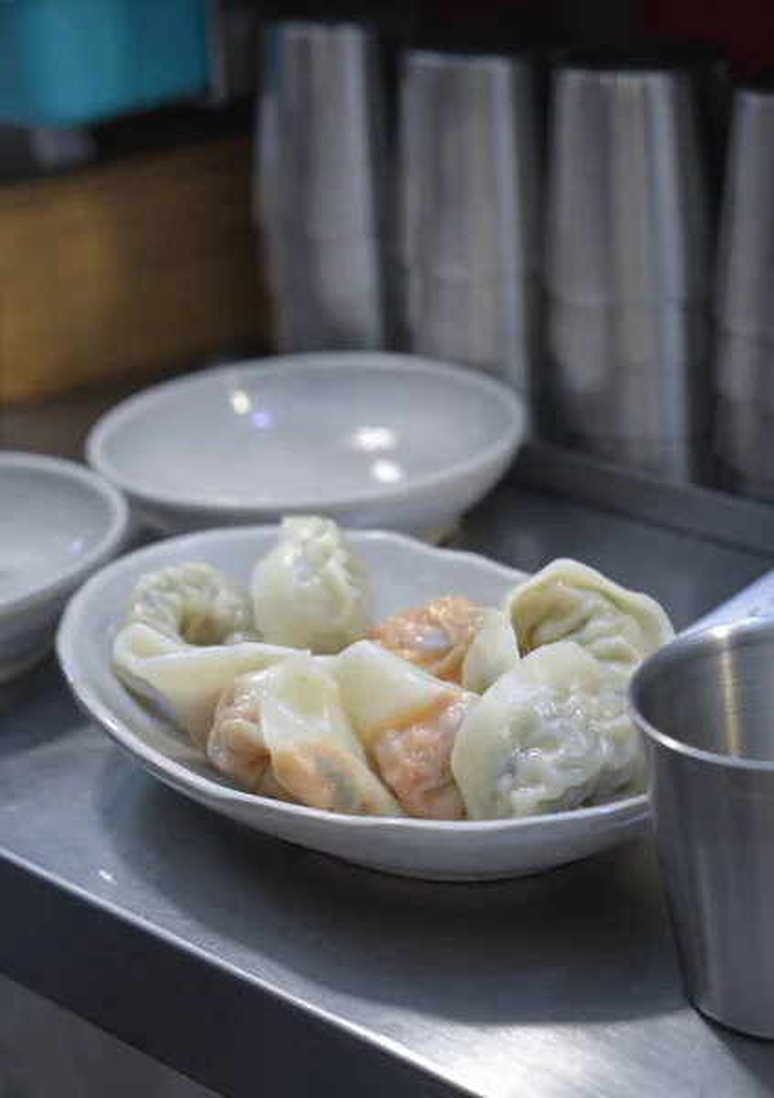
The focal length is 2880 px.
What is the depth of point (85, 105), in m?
1.223
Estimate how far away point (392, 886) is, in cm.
87.8
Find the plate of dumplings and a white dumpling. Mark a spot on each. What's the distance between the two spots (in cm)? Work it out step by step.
Plate of dumplings: at (376, 692), depth ≈ 86.7 cm
White dumpling: at (548, 738), depth ≈ 83.5 cm
Gap across the image ≈ 5.1 cm
Depth gap = 86.7 − 83.5 = 3.2 cm
Total distance = √(gap across the image² + depth gap²) = √(5.1² + 3.2²) = 6.0 cm
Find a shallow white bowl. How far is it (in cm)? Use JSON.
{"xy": [299, 824], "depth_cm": 84.2}
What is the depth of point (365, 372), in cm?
121.8
